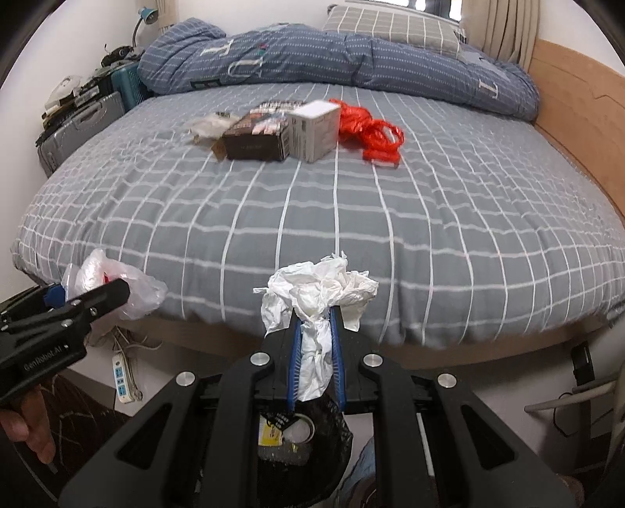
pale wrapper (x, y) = (209, 127)
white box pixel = (316, 129)
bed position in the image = (313, 219)
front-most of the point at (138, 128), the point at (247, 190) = point at (247, 190)
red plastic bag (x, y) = (367, 133)
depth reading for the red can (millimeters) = No red can in view
